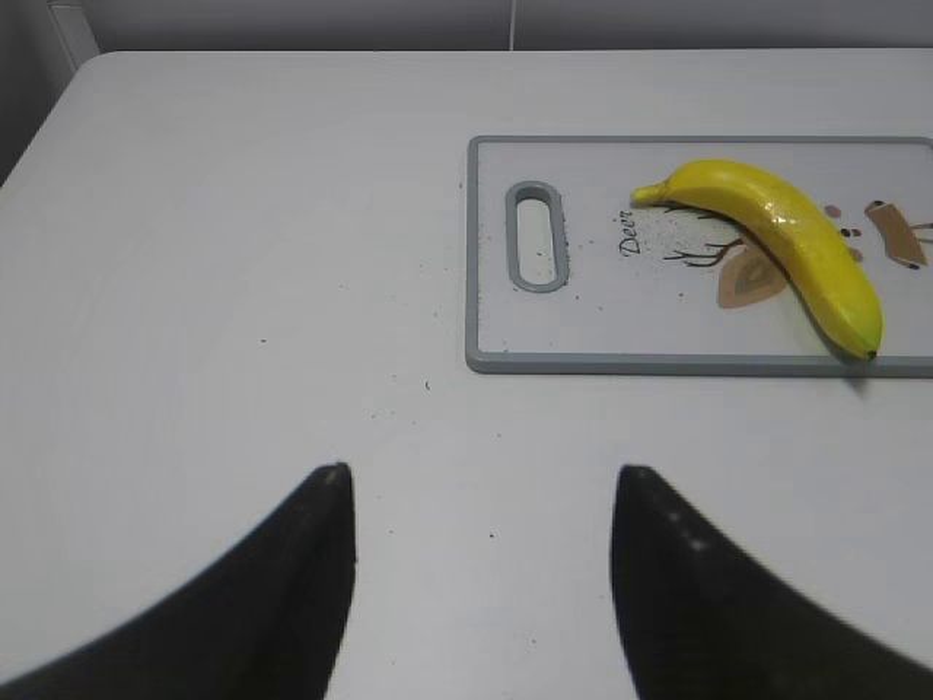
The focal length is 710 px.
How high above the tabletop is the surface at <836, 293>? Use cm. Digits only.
3.5
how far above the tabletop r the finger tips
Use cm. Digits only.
22.9
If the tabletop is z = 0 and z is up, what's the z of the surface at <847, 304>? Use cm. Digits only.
3.6
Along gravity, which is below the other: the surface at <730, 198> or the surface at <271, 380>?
surface at <271, 380>
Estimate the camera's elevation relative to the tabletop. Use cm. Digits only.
34.2
